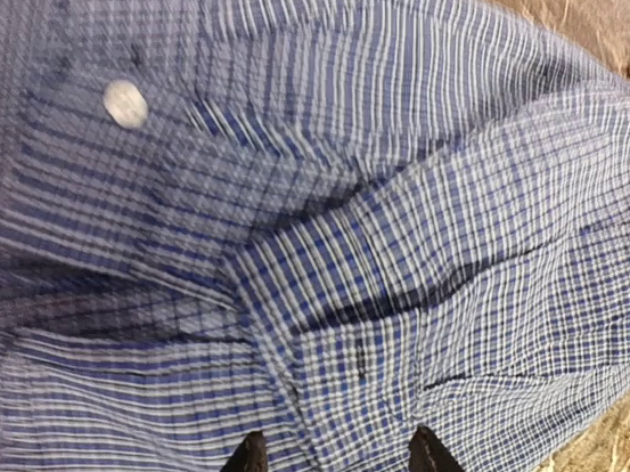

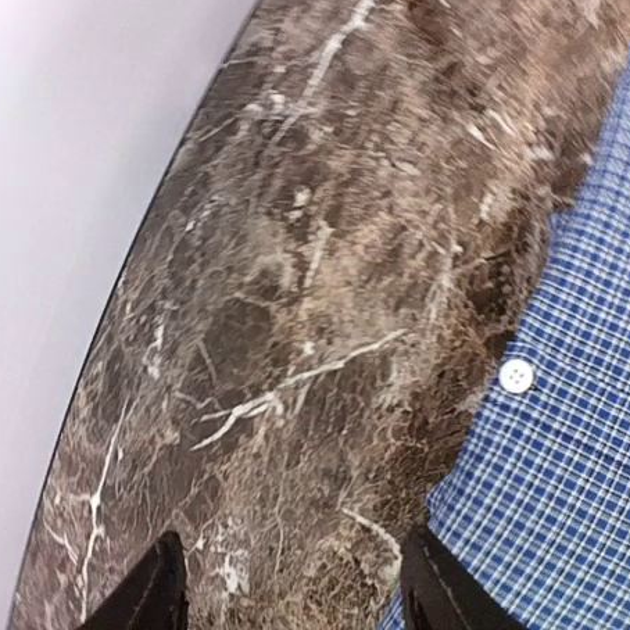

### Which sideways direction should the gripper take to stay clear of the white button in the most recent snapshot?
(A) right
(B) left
B

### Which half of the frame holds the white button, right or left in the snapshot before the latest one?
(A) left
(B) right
A

